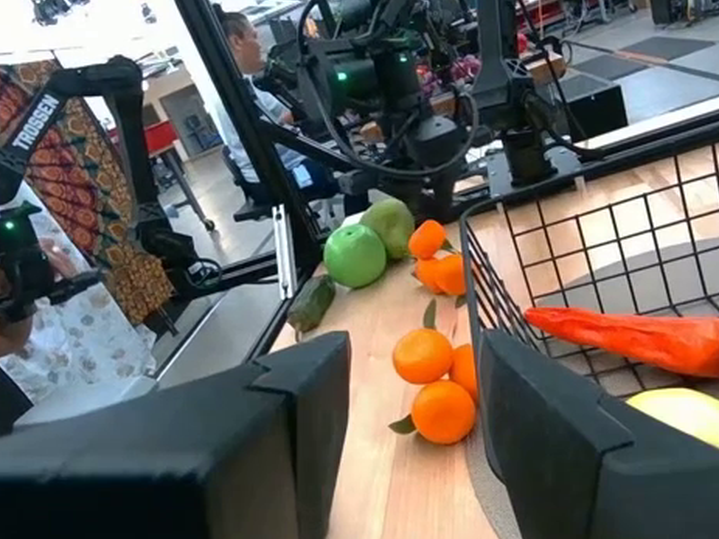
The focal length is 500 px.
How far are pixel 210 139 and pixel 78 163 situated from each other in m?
1.90

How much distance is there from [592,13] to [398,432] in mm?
5573

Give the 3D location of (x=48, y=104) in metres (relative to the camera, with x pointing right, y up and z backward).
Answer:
(-0.424, 0.225, -0.691)

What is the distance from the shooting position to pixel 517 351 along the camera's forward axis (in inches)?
3.59

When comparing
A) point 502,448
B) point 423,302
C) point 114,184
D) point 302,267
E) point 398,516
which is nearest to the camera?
point 502,448

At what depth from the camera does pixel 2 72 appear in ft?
7.85

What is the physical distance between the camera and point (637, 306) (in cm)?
39.8

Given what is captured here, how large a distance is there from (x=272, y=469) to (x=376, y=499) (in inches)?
12.07

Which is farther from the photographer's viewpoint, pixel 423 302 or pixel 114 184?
pixel 114 184

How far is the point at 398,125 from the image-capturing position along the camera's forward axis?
594mm

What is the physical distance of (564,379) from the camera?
0.260 feet

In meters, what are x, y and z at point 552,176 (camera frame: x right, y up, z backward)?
(0.255, 0.123, -0.661)

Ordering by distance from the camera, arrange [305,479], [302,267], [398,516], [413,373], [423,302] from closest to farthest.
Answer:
1. [305,479]
2. [398,516]
3. [413,373]
4. [423,302]
5. [302,267]

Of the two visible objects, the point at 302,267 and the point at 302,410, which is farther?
the point at 302,267

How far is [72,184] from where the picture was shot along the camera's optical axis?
103.93 inches

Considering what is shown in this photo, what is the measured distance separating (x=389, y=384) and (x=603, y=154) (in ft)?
1.53

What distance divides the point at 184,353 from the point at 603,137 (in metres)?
2.46

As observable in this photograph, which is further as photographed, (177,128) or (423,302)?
(177,128)

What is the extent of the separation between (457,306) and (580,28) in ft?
17.63

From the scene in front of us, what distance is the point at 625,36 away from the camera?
4.45m

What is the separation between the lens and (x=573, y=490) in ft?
0.22

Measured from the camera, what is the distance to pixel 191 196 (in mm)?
4101

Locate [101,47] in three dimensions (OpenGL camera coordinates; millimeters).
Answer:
(-1972, 1701, -3865)
